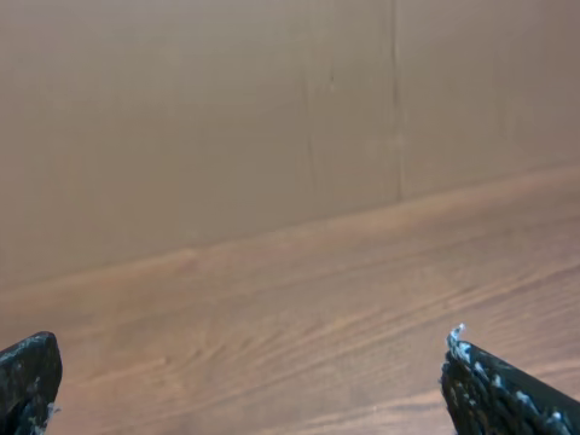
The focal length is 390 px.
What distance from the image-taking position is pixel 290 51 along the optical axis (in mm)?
586

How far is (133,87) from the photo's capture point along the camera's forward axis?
0.564m

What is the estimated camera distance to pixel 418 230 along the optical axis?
616 mm

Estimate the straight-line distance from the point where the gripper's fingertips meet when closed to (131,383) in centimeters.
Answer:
39.1

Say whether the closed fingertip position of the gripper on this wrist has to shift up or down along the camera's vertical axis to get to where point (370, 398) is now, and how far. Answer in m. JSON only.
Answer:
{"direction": "down", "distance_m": 0.132}

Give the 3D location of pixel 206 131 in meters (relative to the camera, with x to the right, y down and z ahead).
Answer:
(-0.132, -0.136, 0.608)

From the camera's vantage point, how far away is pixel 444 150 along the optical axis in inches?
27.47

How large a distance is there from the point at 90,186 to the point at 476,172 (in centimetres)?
66.4

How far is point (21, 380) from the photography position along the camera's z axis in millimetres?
74

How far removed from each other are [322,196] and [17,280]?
552 mm

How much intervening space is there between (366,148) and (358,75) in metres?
0.118

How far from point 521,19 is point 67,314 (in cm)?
82.2

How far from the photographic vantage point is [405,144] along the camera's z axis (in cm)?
67.9

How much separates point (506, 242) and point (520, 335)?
0.182 metres

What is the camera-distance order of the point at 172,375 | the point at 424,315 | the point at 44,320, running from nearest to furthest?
the point at 172,375 < the point at 424,315 < the point at 44,320

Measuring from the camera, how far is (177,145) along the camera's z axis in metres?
0.608

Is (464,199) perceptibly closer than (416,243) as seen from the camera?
No

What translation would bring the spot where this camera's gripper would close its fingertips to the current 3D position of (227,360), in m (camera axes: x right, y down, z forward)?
(-0.060, 0.124, 0.335)

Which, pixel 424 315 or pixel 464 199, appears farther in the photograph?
pixel 464 199

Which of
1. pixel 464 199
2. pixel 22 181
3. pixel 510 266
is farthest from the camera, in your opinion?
pixel 464 199

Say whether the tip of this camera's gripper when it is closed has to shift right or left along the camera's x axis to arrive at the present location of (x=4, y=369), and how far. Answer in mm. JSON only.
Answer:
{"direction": "left", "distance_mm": 46}

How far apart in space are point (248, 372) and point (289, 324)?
81 mm

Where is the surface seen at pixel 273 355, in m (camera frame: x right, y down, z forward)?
(-0.018, 0.151, 0.428)

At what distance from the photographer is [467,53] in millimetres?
638

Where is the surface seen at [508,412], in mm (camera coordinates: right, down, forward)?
(40, 36, 75)

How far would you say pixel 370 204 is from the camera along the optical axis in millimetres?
712

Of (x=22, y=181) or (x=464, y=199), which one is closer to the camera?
(x=22, y=181)
